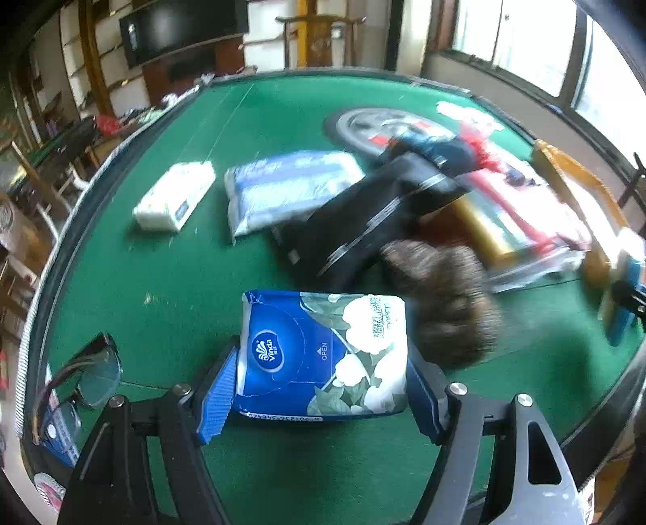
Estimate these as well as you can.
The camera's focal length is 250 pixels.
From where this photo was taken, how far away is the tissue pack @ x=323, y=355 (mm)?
93 mm.

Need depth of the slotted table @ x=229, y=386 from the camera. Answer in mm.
No slotted table in view.

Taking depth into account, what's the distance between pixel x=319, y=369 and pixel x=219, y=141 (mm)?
296 mm.

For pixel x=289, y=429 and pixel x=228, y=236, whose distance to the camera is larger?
Pixel x=228, y=236.

